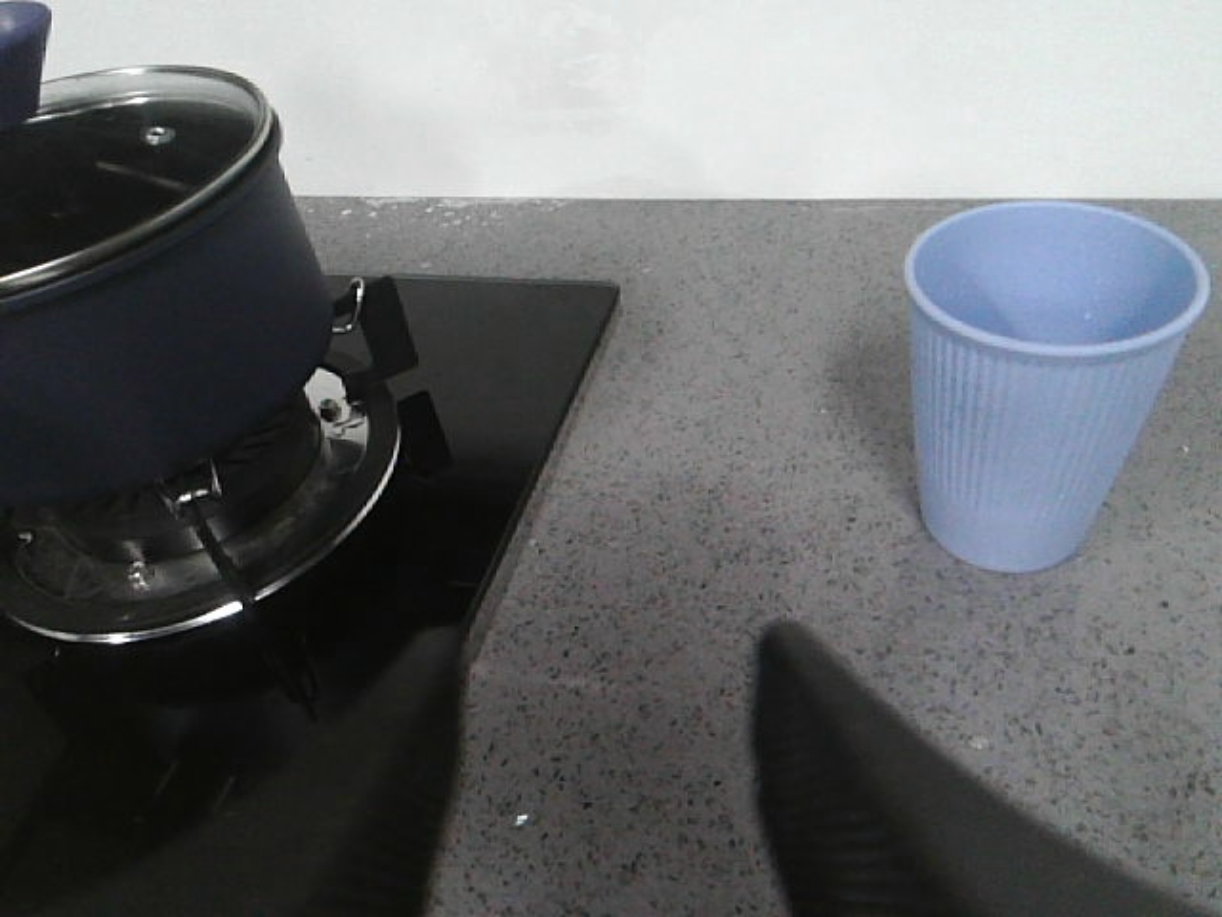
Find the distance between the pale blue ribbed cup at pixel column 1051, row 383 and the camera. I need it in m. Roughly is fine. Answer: 0.26m
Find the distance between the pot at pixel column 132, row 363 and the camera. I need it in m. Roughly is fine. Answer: 0.29m
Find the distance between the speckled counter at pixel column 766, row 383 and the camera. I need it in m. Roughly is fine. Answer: 0.43m
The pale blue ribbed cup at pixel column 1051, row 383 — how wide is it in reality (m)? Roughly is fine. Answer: 0.08m
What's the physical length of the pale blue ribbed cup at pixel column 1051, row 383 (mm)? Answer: 119mm
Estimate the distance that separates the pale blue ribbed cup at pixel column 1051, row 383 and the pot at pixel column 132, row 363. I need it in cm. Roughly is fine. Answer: 27cm
